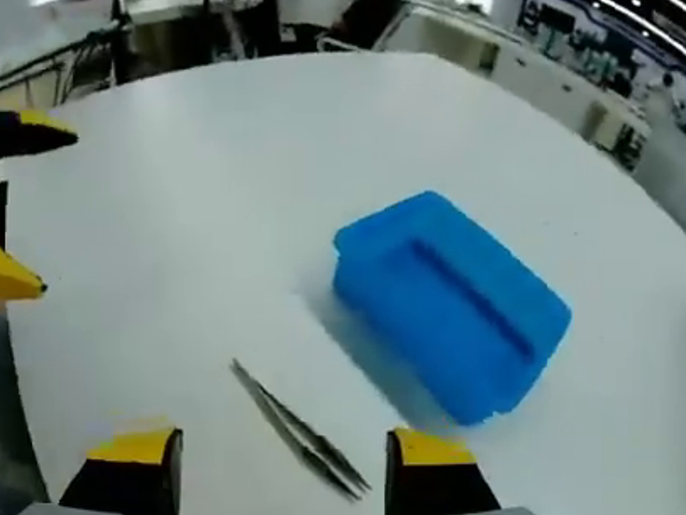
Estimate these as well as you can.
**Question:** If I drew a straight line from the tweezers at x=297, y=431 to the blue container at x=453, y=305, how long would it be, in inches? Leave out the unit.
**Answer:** 6.4

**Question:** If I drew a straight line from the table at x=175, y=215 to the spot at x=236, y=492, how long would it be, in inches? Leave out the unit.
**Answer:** 9.7

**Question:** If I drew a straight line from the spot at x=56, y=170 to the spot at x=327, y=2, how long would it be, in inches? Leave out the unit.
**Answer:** 152.1

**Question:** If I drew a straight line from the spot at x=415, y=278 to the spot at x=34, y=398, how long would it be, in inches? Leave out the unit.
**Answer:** 12.3

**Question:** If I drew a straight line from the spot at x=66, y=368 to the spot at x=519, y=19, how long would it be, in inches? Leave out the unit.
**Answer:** 248.9

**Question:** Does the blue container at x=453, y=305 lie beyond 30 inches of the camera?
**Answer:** nope

